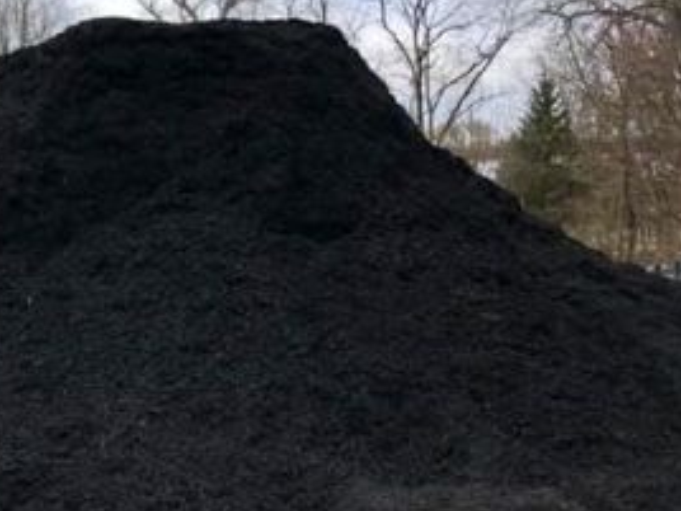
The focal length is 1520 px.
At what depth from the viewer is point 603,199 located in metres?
60.9

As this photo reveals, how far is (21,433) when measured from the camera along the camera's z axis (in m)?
7.43

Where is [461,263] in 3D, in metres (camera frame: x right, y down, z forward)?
(0.73, 0.04, 9.35)

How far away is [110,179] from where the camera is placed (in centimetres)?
946

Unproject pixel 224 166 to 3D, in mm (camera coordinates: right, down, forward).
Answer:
(-726, -558, 9542)

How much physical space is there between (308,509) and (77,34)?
469 centimetres

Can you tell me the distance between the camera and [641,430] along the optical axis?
8.28 m

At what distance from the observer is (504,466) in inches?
298

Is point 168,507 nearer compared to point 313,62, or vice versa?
point 168,507

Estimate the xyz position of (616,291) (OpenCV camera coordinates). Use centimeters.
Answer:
(183, 23, 1034)

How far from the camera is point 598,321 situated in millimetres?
9352

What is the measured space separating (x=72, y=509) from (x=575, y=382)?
297 cm

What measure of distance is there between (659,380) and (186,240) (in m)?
2.83

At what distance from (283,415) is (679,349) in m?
3.13

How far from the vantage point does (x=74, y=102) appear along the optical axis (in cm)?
1000

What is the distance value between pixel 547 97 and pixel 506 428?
6175 centimetres

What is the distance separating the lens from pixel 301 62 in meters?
10.5

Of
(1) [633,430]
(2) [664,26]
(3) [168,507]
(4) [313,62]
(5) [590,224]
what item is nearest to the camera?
(3) [168,507]

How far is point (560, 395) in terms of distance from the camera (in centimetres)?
833

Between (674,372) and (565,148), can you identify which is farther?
(565,148)

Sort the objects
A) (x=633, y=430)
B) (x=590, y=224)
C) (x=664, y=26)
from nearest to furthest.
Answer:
(x=633, y=430) < (x=664, y=26) < (x=590, y=224)

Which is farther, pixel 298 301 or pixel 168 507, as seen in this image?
pixel 298 301

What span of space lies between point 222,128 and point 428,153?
1.60 meters
